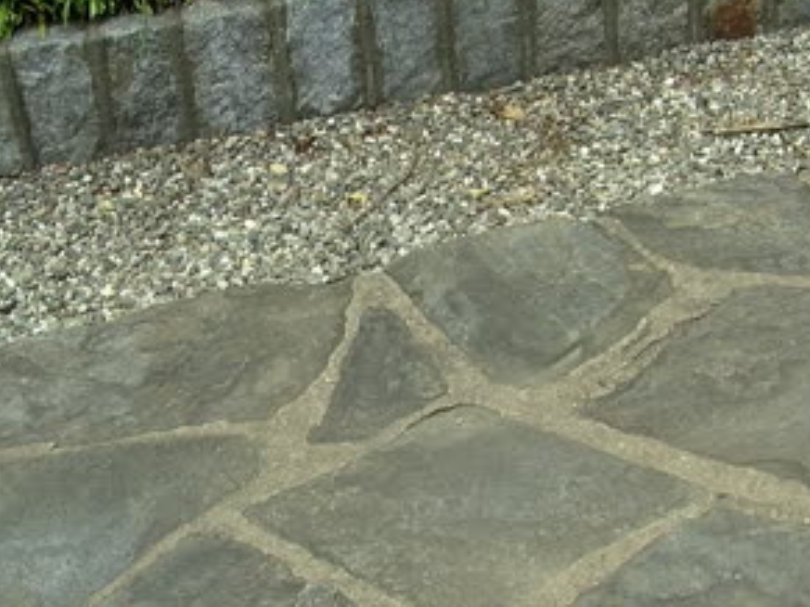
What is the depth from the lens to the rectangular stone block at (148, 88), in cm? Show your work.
Opposite edges: (138, 15), (152, 145)
Physical span parallel to the image plane ~ 24.4 cm
Span in the image = sqrt((152 - 138)**2 + (145 - 15)**2) = 131 px
Focal length ~ 1640 px
Depth = focal length * physical span / span in the image = 1640 * 24.4 / 131 = 305.5 cm
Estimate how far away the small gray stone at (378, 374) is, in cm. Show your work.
Opposite edges: (386, 307), (328, 442)
Physical span parallel to the image plane ~ 22.5 cm
Span in the image = sqrt((386 - 328)**2 + (442 - 307)**2) = 147 px
Depth = focal length * physical span / span in the image = 1640 * 22.5 / 147 = 251.0 cm
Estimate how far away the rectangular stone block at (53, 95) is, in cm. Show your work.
Opposite edges: (45, 31), (66, 161)
Physical span parallel to the image plane ~ 24.3 cm
Span in the image = sqrt((66 - 45)**2 + (161 - 31)**2) = 132 px
Depth = focal length * physical span / span in the image = 1640 * 24.3 / 132 = 301.9 cm
